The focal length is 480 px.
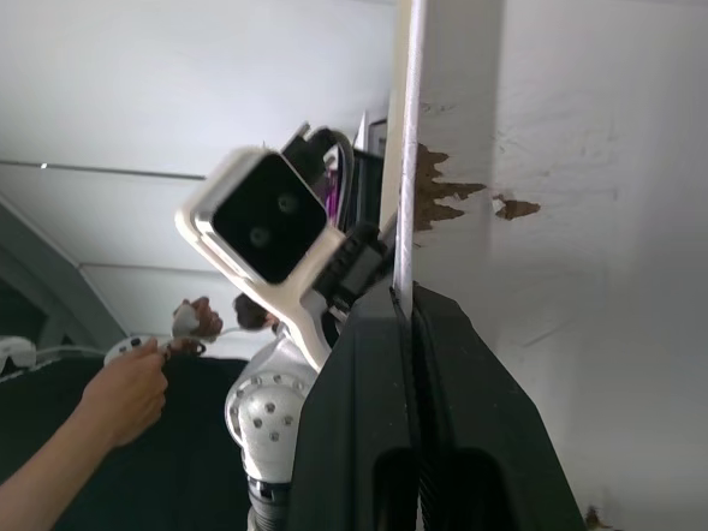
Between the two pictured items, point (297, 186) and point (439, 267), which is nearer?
point (439, 267)

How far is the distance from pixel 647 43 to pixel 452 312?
0.305 ft

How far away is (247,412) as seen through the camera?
0.904 feet

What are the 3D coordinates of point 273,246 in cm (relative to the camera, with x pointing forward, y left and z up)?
(18.2, 3.1, 0.7)

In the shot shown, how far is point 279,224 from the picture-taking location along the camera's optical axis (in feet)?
0.604

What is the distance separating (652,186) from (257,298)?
0.447 feet

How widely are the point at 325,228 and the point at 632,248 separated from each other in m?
0.112

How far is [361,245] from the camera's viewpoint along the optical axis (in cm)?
18.3

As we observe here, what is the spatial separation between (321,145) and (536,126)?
117 millimetres

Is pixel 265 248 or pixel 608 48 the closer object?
pixel 608 48

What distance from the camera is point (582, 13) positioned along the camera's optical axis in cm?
11.6

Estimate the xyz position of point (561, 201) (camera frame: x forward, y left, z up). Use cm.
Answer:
(11.3, -5.0, 1.6)

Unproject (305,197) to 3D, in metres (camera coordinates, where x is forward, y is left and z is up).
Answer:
(0.189, 0.019, 0.027)

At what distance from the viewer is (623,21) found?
0.117 m

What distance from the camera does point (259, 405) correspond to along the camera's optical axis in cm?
27.5

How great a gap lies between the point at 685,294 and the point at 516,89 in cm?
6.5

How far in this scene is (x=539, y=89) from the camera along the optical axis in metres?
0.115

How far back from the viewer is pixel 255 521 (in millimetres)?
310

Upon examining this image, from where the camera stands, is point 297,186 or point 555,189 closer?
point 555,189

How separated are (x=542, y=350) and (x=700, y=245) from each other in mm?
47

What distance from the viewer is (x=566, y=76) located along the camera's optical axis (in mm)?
115
